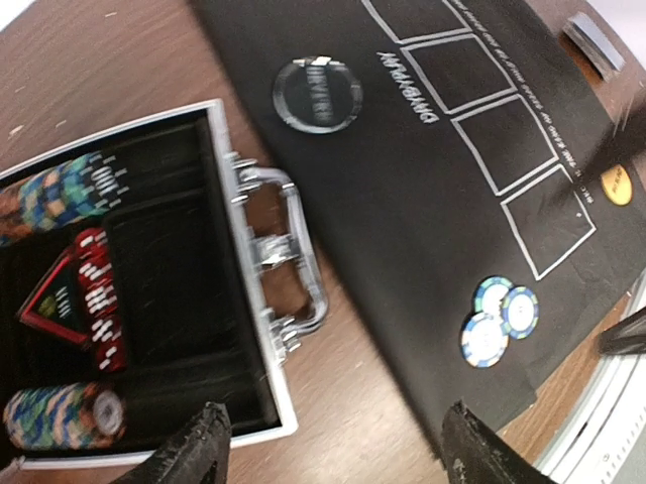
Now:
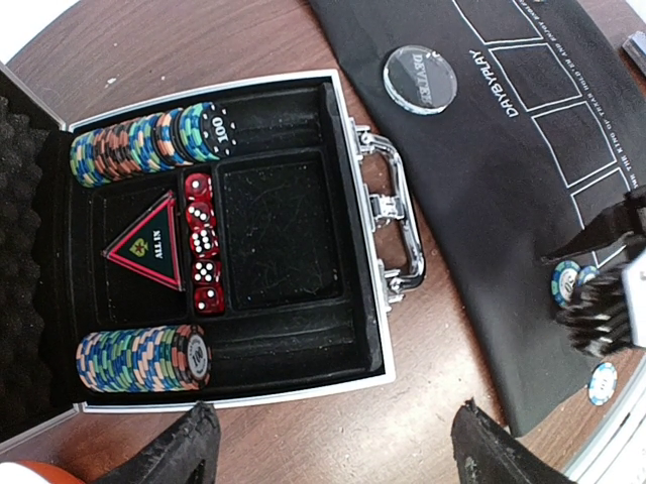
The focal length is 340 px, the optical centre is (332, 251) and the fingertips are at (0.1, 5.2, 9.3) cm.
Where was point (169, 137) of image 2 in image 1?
[56, 196]
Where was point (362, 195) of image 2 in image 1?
[242, 241]
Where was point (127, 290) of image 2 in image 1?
[42, 350]
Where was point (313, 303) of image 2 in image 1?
[208, 355]
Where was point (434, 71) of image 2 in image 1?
[335, 82]
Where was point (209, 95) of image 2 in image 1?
[92, 144]
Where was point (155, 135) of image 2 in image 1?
[42, 196]
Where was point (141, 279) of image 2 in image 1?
[50, 340]
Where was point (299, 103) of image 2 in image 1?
[181, 141]
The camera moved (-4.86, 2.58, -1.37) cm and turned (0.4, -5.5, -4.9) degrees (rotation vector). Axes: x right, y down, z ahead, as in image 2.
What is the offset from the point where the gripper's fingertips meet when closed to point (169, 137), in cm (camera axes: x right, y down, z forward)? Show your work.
Same point in image 1: (56, 196)
Lens distortion: too large to triangulate
Depth ≈ 18.8 cm
Right of the camera ≈ -10.2 cm
Down from the camera ≈ -7.1 cm
Offset = (right, down, depth) − fingertips = (-10.2, -7.1, 18.8) − (0.1, 5.2, 9.3) = (-10.3, -12.3, 9.5) cm
Would closing now pinch that exact spot? no
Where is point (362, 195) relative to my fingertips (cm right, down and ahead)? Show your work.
Same point in image 1: (242, 241)
Lens distortion: small
Without the rotation = (242, 241) rotated by (-0.4, 5.5, 4.9) degrees = (277, 237)
Shift in x = 277 − 362 = -85 px
Pixels from centre = 277 − 332 = -55 px
Depth = (focal length × move right − pixels from centre × move ahead) ÷ shift = (340 × (-4.86) − (-55) × (-1.37)) ÷ (-85) = (-1652.4 − 75.35) ÷ (-85) = -1727.75 ÷ (-85) = 20.3 cm
Right of the camera = (x − centre x) × depth ÷ focal length = (362 − 332) × 20.3 ÷ 340 = 1.8 cm
Down from the camera = (y − centre y) × depth ÷ focal length = (195 − 251) × 20.3 ÷ 340 = -3.3 cm
Offset = (right, down, depth) − fingertips = (1.8, -3.3, 20.3) − (0.1, 5.2, 9.3) = (1.7, -8.5, 11.0) cm
Would closing now pinch that exact spot? no
